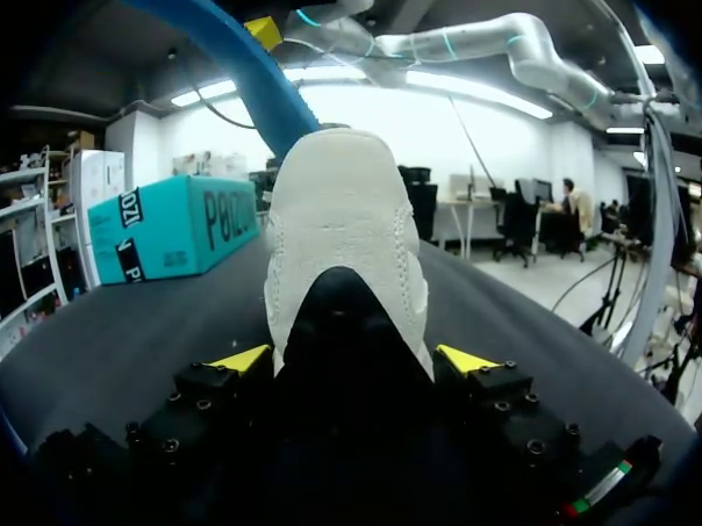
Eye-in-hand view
**Question:** i need the depth for the point at 289,274
(Unit: centimeters) Answer in JSON.
**Answer:** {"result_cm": 9.7}

**Question:** how about the point at 308,328, is it farther than 5 centimetres from the camera
Answer in JSON.
**Answer:** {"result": true}

**Question:** closer to camera: the point at 256,303 or the point at 367,250? Answer in JSON.
**Answer:** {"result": "point at 367,250"}

**Question:** what is distance of the point at 470,215 to the camera
(Unit: centimeters) Answer in JSON.
**Answer:** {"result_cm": 286.3}

**Question:** I want to know how far the point at 286,194 is from the camera. (Unit: centimeters) Answer in JSON.
**Answer:** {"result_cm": 9.9}

**Question:** the depth at the point at 507,152, in centimeters? Answer in JSON.
**Answer:** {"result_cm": 315.2}

**Question:** how far apart the point at 256,303 and the point at 367,250
(Unit: centimeters) Answer in JSON.
**Answer:** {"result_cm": 17.8}

